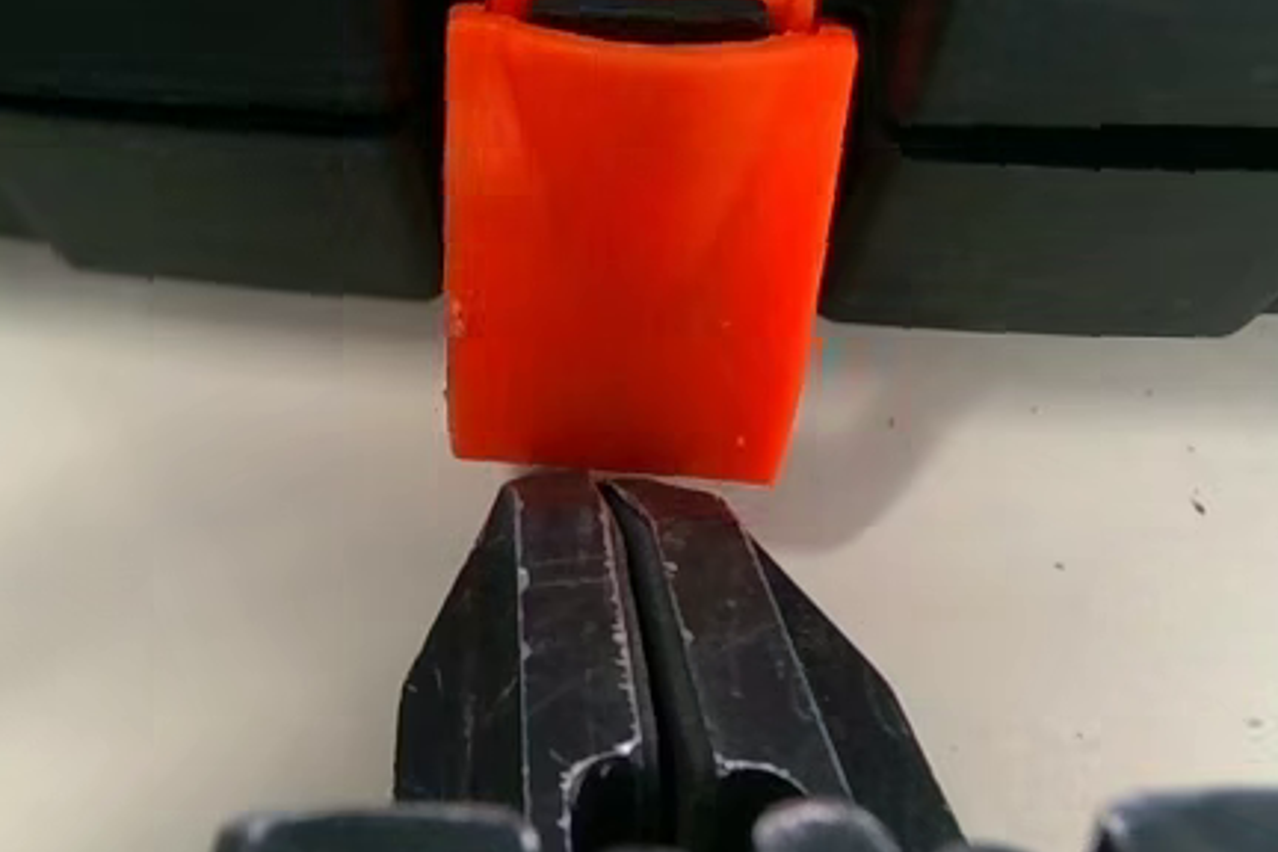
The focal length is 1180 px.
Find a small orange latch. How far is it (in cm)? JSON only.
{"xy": [628, 244], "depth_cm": 7.9}
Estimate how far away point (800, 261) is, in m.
0.081
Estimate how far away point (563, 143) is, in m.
0.075
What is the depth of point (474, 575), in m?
0.082
